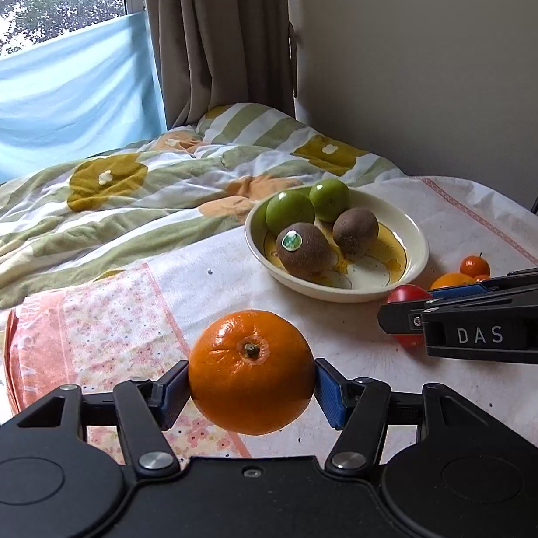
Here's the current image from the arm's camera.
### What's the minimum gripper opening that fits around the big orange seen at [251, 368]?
around 0.051 m

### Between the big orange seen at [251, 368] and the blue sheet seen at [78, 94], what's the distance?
around 1.503 m

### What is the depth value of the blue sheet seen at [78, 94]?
around 1.073 m

